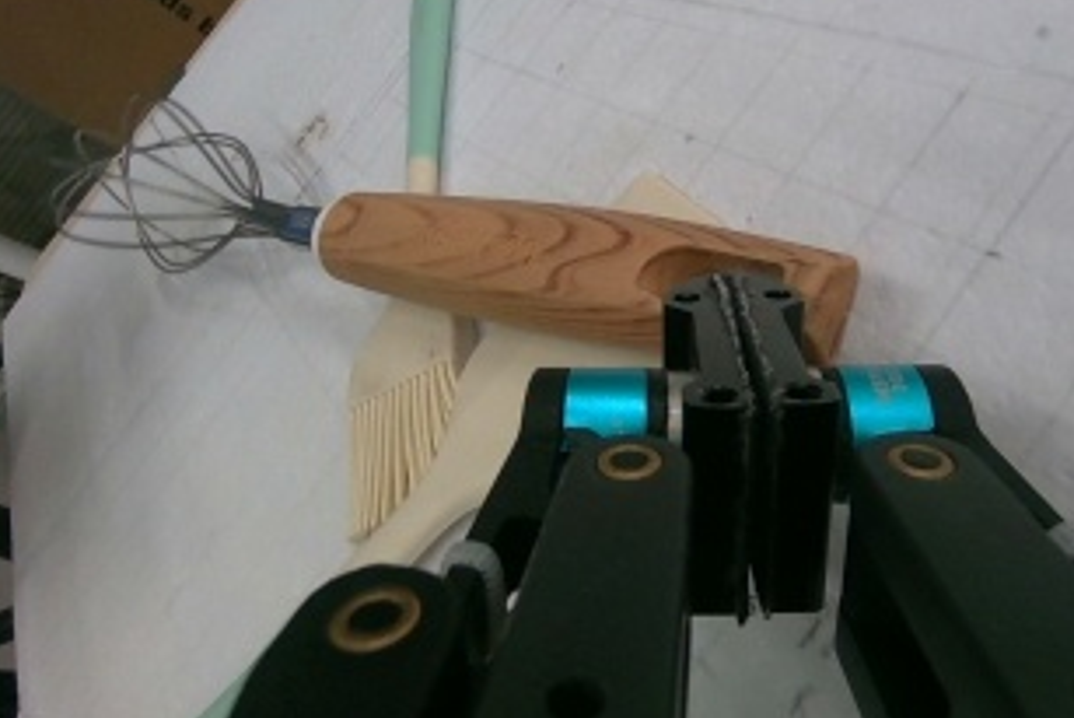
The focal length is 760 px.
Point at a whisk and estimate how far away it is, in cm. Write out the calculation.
Location: (180, 180)
Edges: (152, 261), (230, 136)
Apparent size = sqrt((230 - 152)^2 + (261 - 136)^2) = 147 px
Real size ≈ 5.8 cm
Depth = focal length * real size / apparent size = 760 * 5.8 / 147 = 30.0 cm
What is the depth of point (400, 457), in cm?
14.9
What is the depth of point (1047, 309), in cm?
10.1
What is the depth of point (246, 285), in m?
0.239
